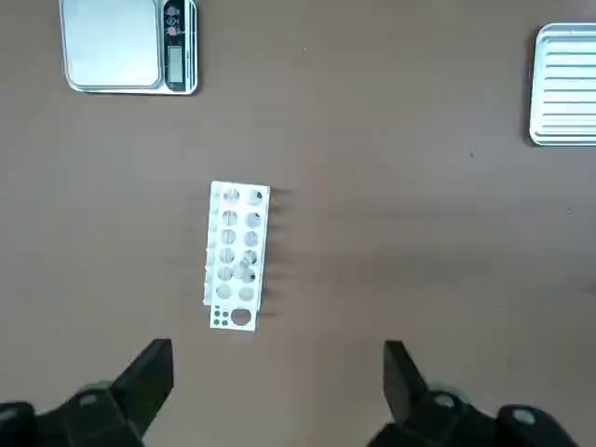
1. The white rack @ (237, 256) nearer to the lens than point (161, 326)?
Yep.
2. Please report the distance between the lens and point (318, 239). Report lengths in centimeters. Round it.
64 centimeters.
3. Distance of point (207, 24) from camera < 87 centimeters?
Yep.
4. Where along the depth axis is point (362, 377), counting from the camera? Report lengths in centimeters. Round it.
67 centimeters.
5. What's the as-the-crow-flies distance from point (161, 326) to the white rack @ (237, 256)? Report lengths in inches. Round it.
9 inches.
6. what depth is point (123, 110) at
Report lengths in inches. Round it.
23 inches.
